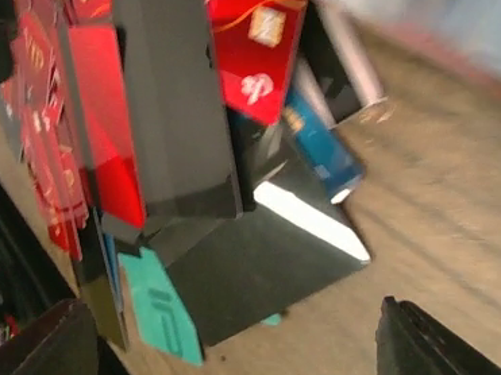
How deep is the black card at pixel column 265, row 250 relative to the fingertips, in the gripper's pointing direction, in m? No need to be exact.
Around 0.06 m to go.

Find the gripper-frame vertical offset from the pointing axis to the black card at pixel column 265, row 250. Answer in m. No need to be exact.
It's 0.03 m down.

